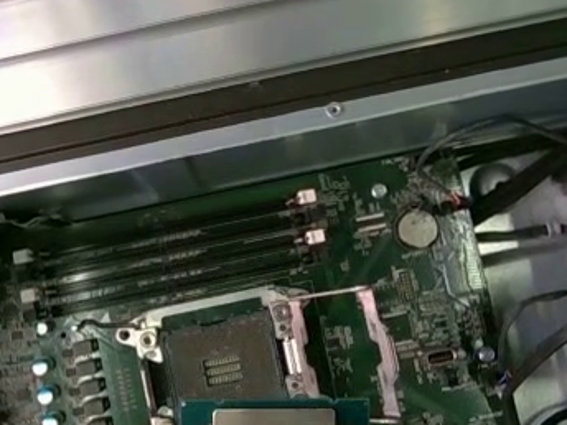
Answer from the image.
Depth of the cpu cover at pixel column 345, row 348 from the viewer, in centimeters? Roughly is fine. It's roughly 34 cm from the lens.
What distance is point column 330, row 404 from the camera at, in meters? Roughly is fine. Maybe 0.16 m.
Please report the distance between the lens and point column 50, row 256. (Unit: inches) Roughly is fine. Roughly 13 in.
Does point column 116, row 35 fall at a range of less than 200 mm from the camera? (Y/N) N.
